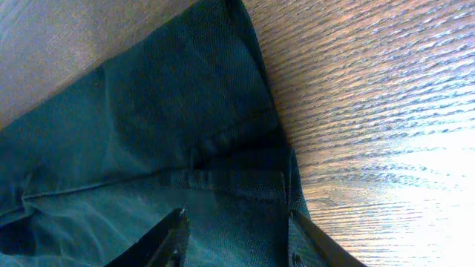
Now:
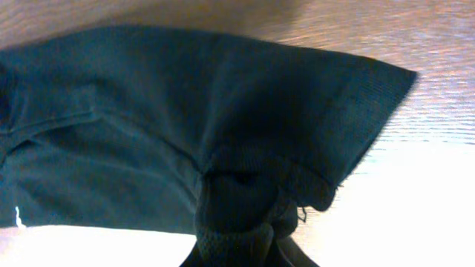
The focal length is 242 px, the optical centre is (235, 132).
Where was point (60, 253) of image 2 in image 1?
out of view
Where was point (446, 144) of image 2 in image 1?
[403, 140]
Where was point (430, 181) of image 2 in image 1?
[397, 202]
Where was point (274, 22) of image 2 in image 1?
[129, 26]
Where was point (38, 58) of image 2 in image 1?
out of view
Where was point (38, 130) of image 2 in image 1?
out of view
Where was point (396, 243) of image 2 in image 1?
out of view
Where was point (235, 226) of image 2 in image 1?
on the gripper
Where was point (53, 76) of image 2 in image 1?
out of view
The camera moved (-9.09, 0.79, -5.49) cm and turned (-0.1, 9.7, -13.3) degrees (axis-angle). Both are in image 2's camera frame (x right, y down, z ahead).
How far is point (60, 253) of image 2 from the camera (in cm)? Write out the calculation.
Match in image 1: out of view, so can't triangulate
Depth ≈ 32.2 cm
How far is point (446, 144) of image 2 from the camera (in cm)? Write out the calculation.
Match in image 1: (403, 140)
Lens distortion: small
Without the rotation = (403, 140) rotated by (0.1, -9.7, 13.3) degrees = (343, 169)
Parallax in x = 343 - 446 = -103 px
Pixels from centre = 343 - 235 = 108 px
Depth = (focal length · move right - pixels from centre · move ahead) / parallax = (242 · (-9.09) - 108 · (-5.49)) / (-103) = (-2199.78 - (-592.92)) / (-103) = -1606.86 / (-103) = 15.6 cm
